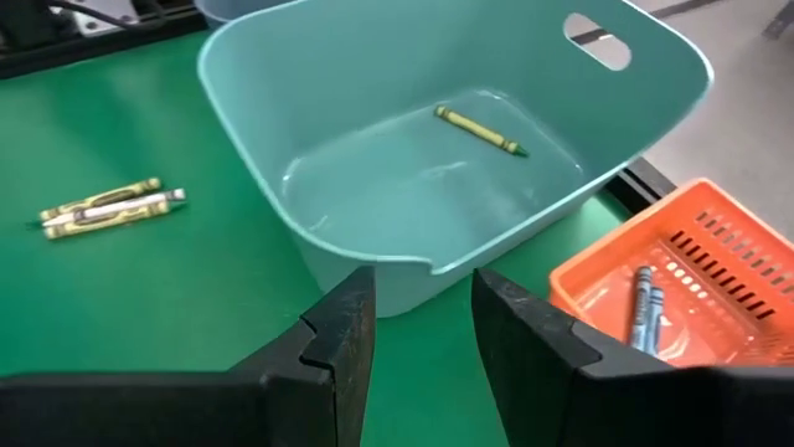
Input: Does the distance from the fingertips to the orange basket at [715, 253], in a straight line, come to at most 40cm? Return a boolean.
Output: True
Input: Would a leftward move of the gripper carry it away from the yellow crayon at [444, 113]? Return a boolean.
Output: True
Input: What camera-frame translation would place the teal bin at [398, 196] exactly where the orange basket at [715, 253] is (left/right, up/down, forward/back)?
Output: Right by 22.3cm, down by 4.2cm, back by 3.4cm.
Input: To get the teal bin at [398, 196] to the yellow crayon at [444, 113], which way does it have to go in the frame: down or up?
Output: Up.
